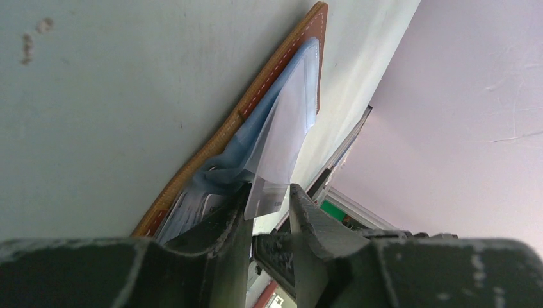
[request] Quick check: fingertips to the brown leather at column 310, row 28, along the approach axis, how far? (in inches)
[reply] 1.2
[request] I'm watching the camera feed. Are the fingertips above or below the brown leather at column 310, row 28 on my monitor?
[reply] below
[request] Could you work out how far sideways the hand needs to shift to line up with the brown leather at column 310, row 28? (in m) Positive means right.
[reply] +0.017
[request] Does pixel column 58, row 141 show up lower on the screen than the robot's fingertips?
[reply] no
